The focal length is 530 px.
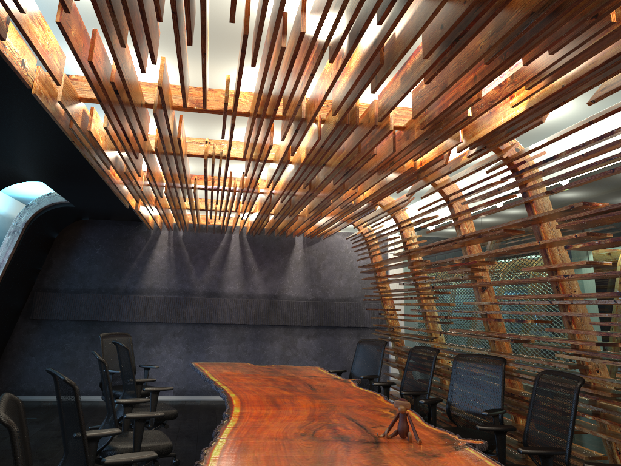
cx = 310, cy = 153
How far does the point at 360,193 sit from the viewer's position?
6.24m

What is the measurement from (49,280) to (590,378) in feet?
28.4

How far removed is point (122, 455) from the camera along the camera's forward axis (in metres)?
2.90

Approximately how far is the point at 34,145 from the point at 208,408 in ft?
18.4

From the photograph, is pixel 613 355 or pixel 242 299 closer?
pixel 613 355

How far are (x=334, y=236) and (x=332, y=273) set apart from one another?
719 millimetres

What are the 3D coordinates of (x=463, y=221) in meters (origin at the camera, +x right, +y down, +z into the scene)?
(1.52, 0.68, 5.31)

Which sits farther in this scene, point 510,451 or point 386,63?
point 510,451

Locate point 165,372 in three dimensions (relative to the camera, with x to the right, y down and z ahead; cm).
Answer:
(-254, 384, 934)

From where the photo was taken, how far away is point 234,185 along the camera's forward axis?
258 inches

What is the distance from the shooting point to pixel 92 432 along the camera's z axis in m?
3.39

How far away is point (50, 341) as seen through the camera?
360 inches

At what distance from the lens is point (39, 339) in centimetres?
911

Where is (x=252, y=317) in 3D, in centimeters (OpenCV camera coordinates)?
(-107, 304, 983)

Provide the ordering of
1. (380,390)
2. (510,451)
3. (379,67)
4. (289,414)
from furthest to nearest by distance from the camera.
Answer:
(380,390), (510,451), (289,414), (379,67)

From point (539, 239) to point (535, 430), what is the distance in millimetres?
1452

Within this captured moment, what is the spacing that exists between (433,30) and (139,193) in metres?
4.93

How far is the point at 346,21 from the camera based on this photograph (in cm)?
256

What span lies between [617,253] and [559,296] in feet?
4.60

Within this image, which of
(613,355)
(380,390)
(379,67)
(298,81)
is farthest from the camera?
(380,390)

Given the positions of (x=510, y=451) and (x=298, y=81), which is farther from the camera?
(x=510, y=451)

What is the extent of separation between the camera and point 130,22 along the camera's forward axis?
256 centimetres

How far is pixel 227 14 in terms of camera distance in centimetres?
371
